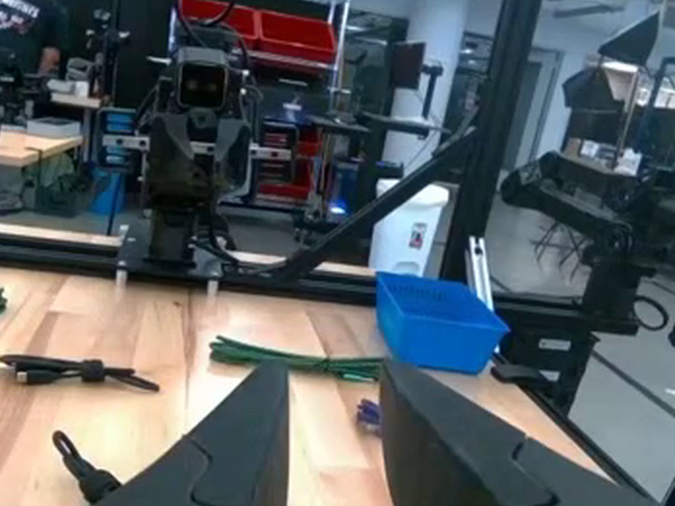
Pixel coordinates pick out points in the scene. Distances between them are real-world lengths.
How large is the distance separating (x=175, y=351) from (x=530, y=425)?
1.079 ft

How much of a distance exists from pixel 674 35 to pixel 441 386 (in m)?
5.697

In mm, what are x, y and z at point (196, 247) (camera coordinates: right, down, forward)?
(-178, -7, 780)

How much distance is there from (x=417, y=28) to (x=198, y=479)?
5.096m

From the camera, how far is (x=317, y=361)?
0.589m

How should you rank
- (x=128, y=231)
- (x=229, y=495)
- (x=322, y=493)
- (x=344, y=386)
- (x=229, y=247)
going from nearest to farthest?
(x=229, y=495), (x=322, y=493), (x=344, y=386), (x=128, y=231), (x=229, y=247)

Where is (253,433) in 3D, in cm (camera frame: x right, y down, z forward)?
(-1.0, 2.2, 7.5)

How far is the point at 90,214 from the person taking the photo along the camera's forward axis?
232.8cm

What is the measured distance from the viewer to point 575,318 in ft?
2.852

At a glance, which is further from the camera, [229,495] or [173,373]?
[173,373]

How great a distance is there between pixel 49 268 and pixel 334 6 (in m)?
4.272

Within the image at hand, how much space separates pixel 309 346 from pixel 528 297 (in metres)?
0.409

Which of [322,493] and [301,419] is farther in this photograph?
[301,419]

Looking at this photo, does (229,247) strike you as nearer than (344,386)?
No

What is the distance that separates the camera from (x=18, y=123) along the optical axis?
2322 mm

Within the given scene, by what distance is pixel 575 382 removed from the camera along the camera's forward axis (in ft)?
2.918

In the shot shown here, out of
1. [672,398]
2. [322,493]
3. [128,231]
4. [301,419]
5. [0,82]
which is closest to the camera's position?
[322,493]

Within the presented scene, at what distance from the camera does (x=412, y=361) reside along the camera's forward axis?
2.107ft

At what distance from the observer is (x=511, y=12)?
2.447 ft

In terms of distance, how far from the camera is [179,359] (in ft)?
1.821

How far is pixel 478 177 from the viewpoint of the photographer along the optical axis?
2.582 ft

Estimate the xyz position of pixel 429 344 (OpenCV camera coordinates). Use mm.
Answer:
(90, 92, 635)

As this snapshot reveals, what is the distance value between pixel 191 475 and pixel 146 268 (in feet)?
2.286
